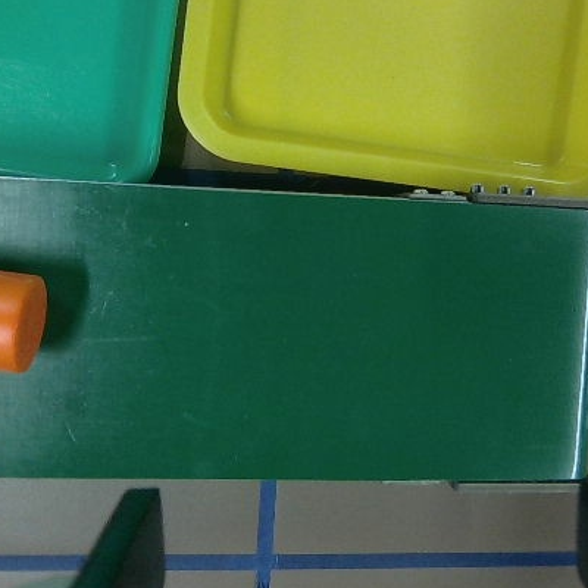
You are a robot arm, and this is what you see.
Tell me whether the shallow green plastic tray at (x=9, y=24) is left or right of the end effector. Going by the photo, left.
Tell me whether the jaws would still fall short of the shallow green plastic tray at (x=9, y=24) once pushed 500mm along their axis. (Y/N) N.
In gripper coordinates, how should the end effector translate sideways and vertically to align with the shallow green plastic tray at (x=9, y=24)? Go 186mm to the left and 161mm up.
